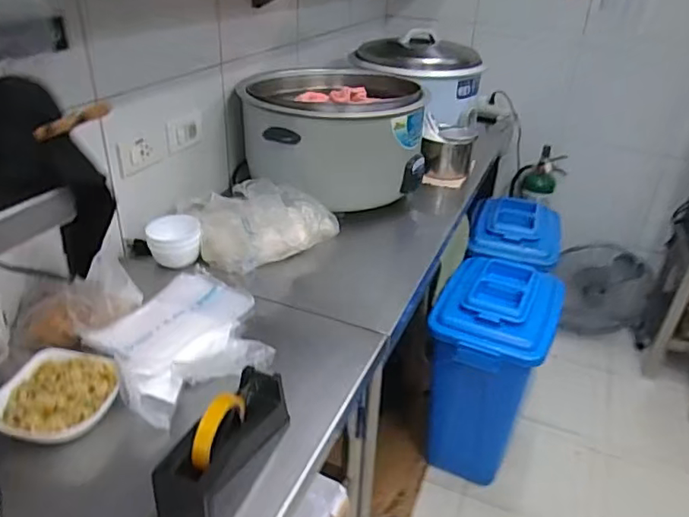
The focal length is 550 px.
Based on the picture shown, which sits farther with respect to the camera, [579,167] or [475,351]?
[579,167]

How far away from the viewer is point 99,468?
0.732 m

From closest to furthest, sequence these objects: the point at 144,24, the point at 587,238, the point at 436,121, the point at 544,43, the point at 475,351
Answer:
the point at 144,24 < the point at 475,351 < the point at 436,121 < the point at 544,43 < the point at 587,238

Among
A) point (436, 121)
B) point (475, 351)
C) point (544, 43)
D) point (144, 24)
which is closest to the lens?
point (144, 24)

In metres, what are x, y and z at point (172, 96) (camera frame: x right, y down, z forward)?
(-0.370, -0.348, 1.190)

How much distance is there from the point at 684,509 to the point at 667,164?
1.226 metres

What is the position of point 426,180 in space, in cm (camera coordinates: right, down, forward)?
(23.8, -22.6, 160.1)

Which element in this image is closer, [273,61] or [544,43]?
[273,61]

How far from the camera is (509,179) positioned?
226.8 centimetres

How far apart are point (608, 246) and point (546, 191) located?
332 mm

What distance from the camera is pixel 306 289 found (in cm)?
123.3

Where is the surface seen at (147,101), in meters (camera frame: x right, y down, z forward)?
(-0.402, -0.320, 1.127)

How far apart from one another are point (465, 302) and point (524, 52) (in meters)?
1.087

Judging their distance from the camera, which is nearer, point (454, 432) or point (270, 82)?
point (270, 82)

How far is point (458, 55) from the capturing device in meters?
1.674

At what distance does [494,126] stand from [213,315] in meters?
1.562

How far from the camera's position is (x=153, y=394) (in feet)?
2.604

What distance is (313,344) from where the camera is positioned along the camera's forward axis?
3.838 feet

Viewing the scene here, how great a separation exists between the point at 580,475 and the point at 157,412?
1.612m

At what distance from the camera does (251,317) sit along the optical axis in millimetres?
1027

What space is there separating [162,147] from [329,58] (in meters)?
0.947

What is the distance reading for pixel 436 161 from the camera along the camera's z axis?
1581 mm

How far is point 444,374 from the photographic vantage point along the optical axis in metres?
1.562
